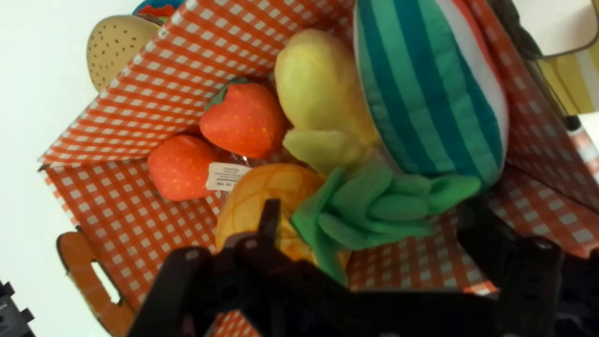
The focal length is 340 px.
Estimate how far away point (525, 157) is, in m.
0.170
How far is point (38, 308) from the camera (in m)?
0.454
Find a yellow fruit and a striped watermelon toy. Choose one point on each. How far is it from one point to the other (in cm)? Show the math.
Yellow fruit: pixel (323, 84), depth ≈ 18.2 cm
Striped watermelon toy: pixel (431, 89), depth ≈ 13.5 cm
Offset in the image plane ≈ 4.2 cm
Depth offset = 18.2 - 13.5 = 4.7 cm
Distance = √(offset in the image plane² + depth offset²) = √(4.2² + 4.7²) = 6.3 cm
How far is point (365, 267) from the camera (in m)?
0.212
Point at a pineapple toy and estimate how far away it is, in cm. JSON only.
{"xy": [266, 186], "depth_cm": 18.9}
